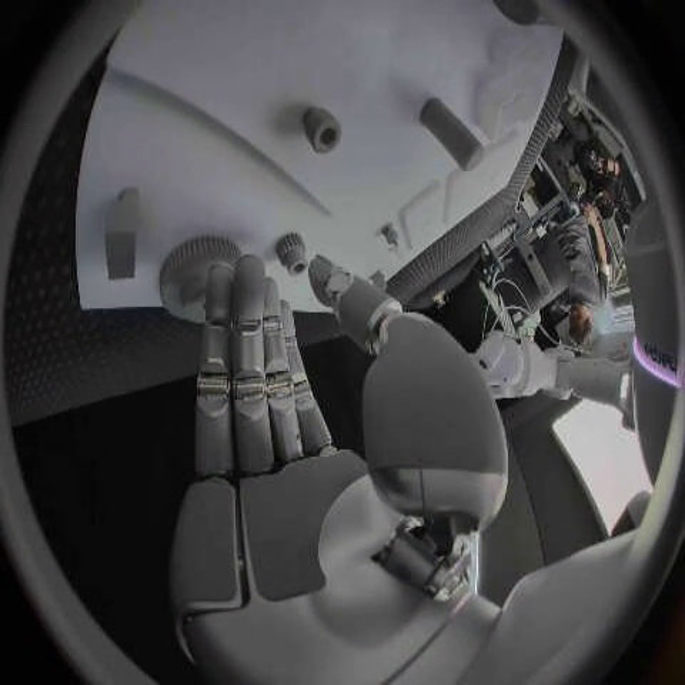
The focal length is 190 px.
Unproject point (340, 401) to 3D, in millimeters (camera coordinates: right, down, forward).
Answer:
(17, 242, 967)

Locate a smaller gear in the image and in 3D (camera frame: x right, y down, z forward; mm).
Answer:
(293, 250), at (-31, -52, 129)

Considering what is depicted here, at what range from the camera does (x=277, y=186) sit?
0.09 meters

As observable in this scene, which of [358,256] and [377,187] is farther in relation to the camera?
[358,256]

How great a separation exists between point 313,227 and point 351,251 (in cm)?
6.9

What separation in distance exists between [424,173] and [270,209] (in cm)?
12.9

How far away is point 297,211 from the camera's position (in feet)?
0.38

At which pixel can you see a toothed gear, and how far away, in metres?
(186, 263), 0.084 metres

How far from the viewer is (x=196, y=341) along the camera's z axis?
6.77 inches

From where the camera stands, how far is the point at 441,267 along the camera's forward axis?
20.96 inches

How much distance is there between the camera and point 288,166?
0.244ft

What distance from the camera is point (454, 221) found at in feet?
0.85

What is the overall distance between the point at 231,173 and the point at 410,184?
140mm

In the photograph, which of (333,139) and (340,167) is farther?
(340,167)

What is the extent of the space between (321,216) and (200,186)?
85mm

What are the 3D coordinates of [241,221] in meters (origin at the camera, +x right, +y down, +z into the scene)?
(-0.056, -0.057, 0.098)

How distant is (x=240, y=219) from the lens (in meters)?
0.10

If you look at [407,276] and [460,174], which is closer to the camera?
[460,174]

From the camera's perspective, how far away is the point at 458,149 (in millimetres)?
64
